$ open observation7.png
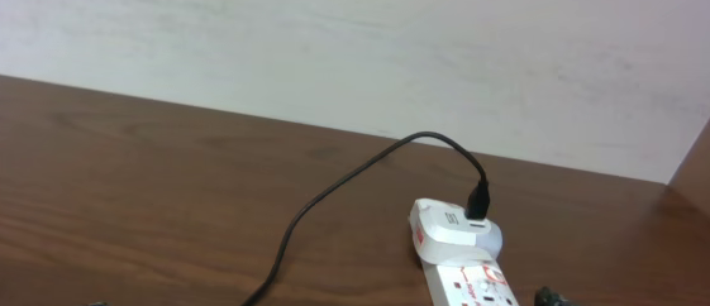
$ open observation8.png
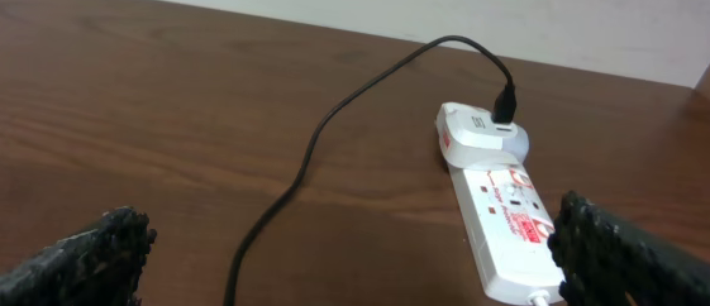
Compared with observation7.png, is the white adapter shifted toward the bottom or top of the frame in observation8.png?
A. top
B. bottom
A
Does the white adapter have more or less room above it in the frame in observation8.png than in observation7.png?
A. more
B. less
B
